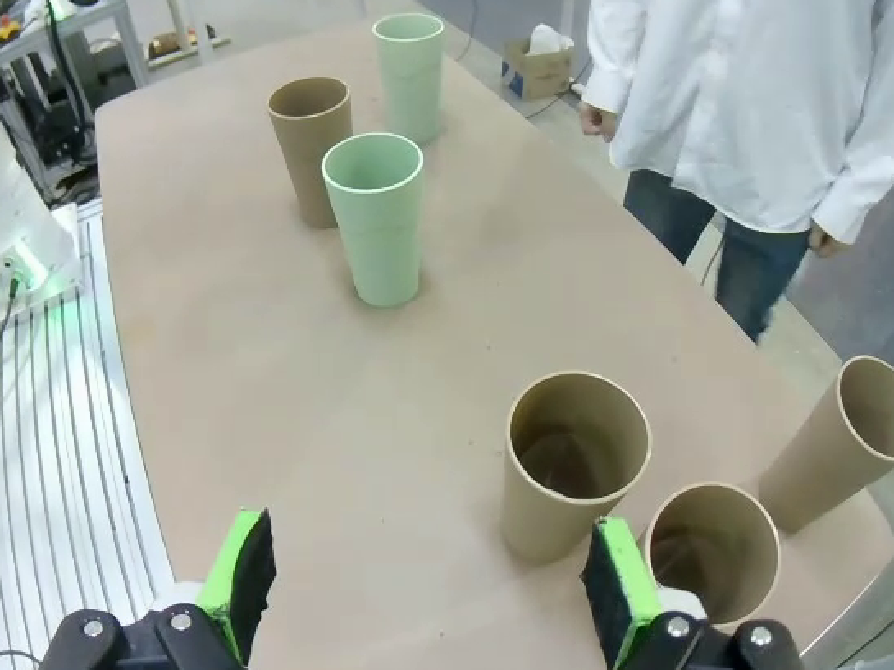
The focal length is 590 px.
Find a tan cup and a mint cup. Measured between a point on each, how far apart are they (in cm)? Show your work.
Tan cup: pixel (305, 138), depth ≈ 56.6 cm
Mint cup: pixel (371, 171), depth ≈ 54.6 cm
Offset across the image ≈ 8.0 cm
Depth offset = 56.6 - 54.6 = 2.0 cm
Straight-line distance = √(offset across the image² + depth offset²) = √(8.0² + 2.0²) = 8.2 cm
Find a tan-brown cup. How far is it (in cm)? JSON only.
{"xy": [812, 465], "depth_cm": 35.8}
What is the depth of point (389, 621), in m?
0.42
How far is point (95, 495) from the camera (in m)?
0.65
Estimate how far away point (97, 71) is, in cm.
252.8
